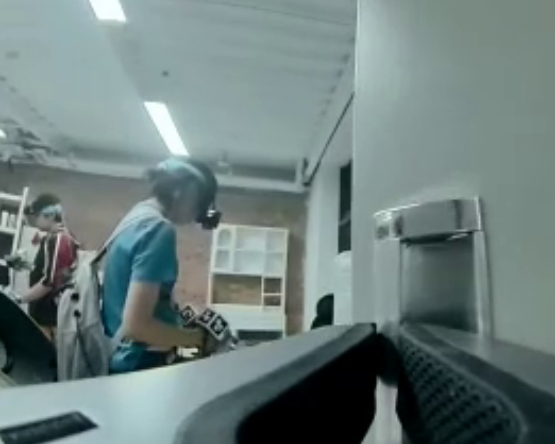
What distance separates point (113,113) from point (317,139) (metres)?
2.39 meters
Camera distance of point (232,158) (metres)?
4.64 meters
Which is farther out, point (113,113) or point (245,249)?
point (245,249)
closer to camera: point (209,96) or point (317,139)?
point (209,96)
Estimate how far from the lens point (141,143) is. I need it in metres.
4.40 meters
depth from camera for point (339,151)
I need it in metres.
3.50 meters
